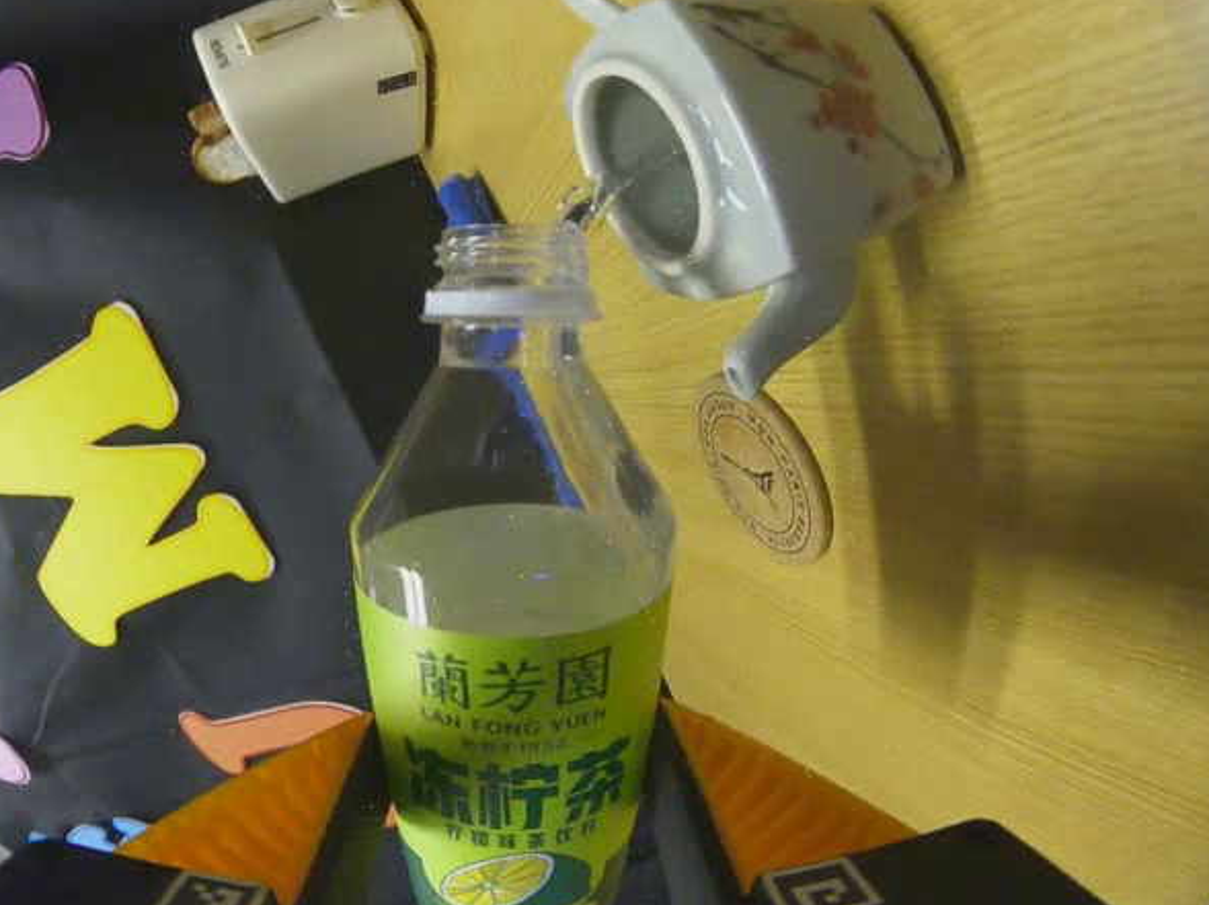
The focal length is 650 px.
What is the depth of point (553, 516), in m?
0.10
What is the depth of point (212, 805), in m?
0.09
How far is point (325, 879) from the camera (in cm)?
7.5
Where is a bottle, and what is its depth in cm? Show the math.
Location: (512, 528)
Edge pixels: (356, 571), (667, 600)
Size in pixels = √((667 − 356)² + (600 − 571)²) = 312 px
Real size ≈ 5.3 cm
Depth = focal length × real size ÷ size in pixels = 650 × 5.3 ÷ 312 = 11.0 cm
